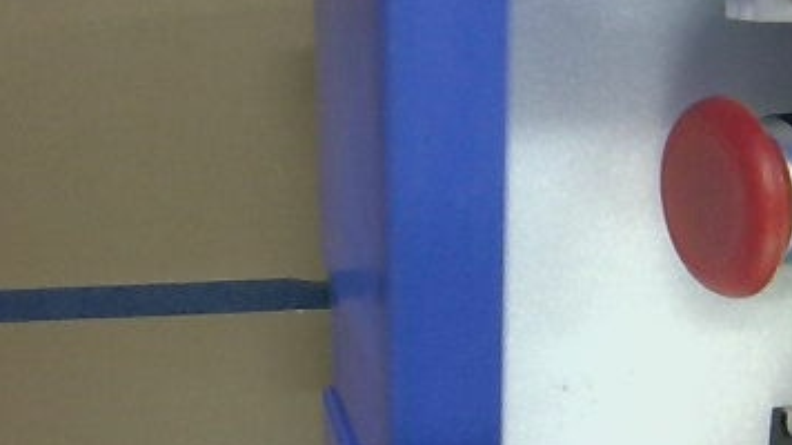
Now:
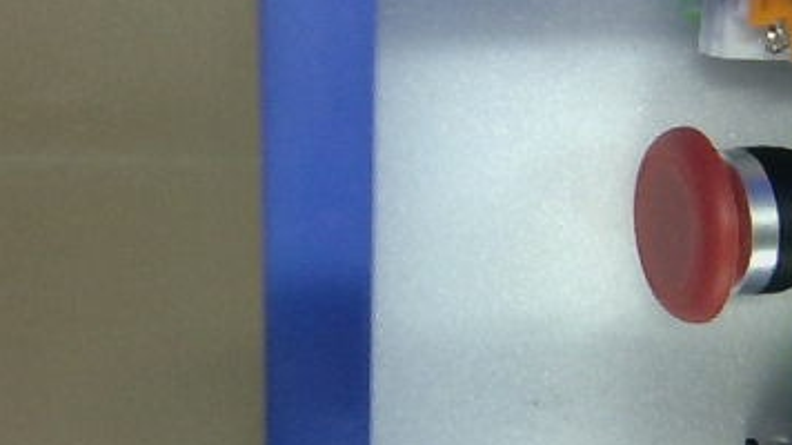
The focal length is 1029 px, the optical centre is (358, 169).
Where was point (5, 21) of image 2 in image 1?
out of view
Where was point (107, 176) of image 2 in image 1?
out of view
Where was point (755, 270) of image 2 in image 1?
moved
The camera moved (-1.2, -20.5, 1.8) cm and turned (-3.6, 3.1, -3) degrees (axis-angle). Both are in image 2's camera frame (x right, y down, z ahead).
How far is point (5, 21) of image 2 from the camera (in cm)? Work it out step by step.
In image 1: out of view, so can't triangulate
Estimated depth ~ 22.6 cm
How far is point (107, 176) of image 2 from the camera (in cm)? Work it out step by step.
In image 1: out of view, so can't triangulate
Estimated depth ~ 23.6 cm
